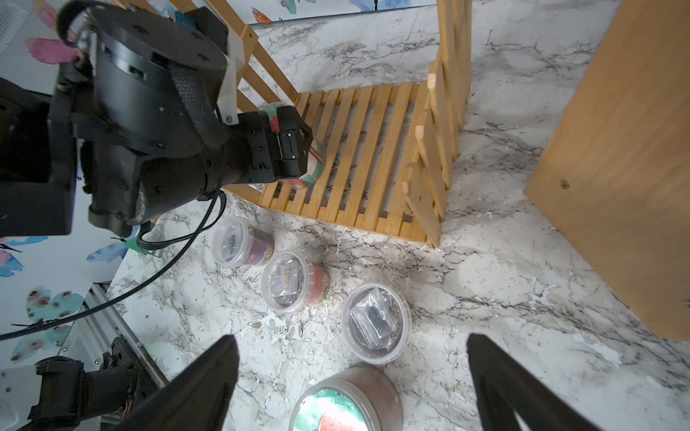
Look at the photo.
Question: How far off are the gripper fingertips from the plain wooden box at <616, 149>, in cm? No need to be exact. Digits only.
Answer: 18

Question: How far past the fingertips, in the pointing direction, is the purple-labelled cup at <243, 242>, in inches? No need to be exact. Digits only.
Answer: 9

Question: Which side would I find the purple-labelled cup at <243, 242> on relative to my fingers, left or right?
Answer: left

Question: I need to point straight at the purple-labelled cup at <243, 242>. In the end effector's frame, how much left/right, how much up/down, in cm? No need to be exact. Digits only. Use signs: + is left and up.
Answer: 15, -9

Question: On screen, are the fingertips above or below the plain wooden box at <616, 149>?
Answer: below

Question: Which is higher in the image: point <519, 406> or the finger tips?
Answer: the finger tips

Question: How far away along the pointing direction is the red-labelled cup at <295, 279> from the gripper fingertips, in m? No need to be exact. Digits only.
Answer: 0.16

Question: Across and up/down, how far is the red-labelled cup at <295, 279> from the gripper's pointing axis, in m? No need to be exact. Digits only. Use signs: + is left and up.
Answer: 0.06, -0.11

